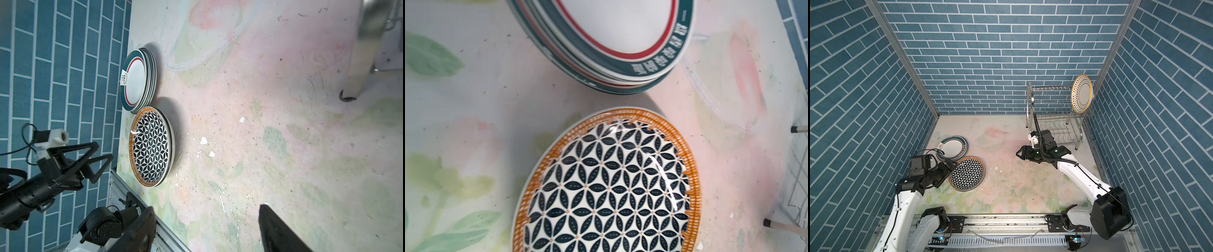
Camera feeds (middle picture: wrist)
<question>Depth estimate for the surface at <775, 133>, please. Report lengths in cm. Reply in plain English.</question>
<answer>The camera is 41.2 cm from the surface at <775, 133>.</answer>
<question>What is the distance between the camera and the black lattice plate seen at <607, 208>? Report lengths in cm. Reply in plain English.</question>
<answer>It's 20.5 cm away.</answer>
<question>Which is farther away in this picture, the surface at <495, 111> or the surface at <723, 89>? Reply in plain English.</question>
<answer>The surface at <723, 89> is more distant.</answer>
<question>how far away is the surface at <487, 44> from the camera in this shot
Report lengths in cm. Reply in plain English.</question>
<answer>Roughly 17.9 cm from the viewpoint.</answer>
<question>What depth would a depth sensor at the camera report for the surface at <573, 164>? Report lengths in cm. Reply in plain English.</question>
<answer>It's about 18.4 cm away.</answer>
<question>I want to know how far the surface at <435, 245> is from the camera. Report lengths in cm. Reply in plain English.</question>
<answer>Close to 15.6 cm.</answer>
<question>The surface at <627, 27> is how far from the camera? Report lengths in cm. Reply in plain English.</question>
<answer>Its depth is about 19.9 cm.</answer>
